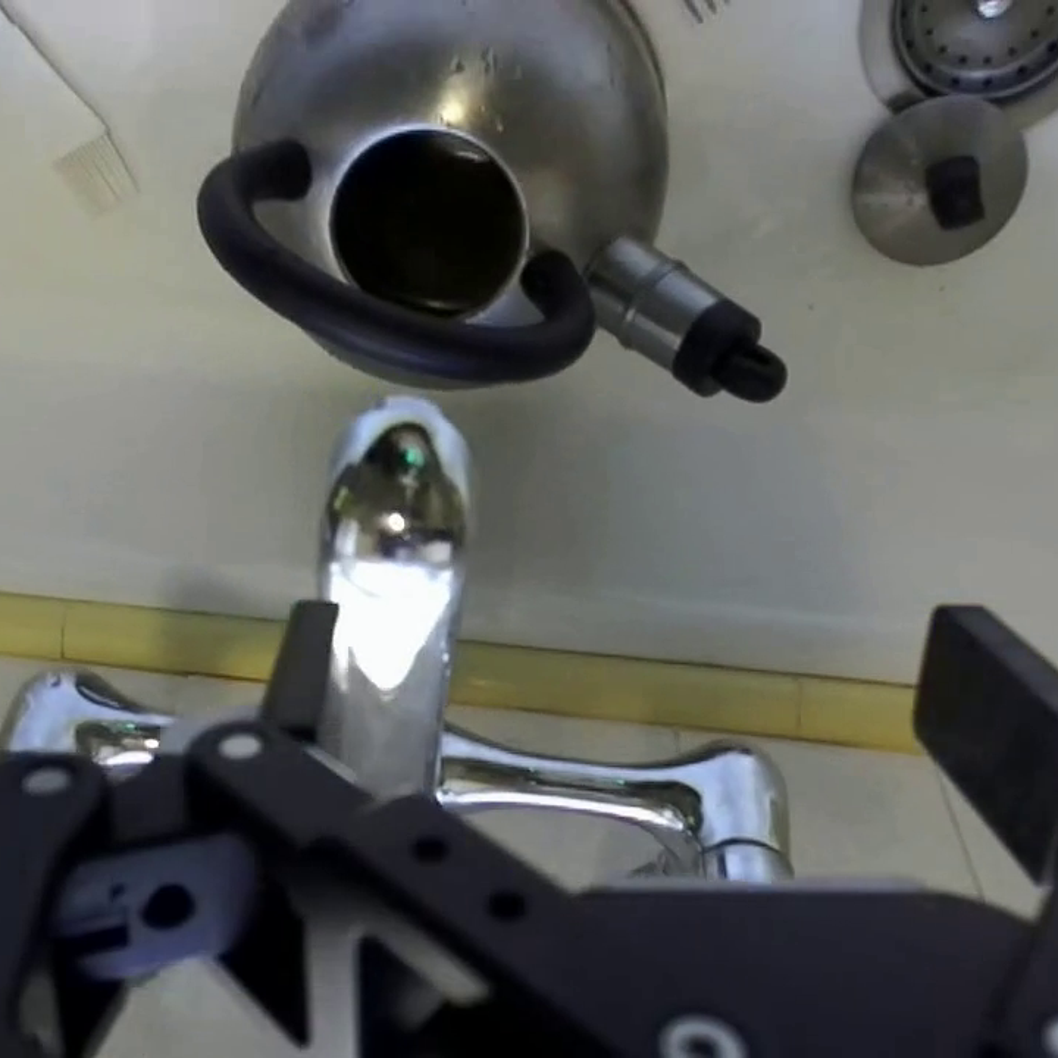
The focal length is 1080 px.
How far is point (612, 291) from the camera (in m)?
0.417
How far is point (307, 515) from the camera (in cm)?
50.9
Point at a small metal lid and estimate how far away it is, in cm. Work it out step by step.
Pixel: (904, 190)
Edges: (938, 97), (938, 265)
Apparent span = 265 - 97 = 168 px
True span ≈ 7.2 cm
Distance from the camera = focal length × true span / apparent span = 1080 × 7.2 / 168 = 46.3 cm
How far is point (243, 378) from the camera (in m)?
0.574
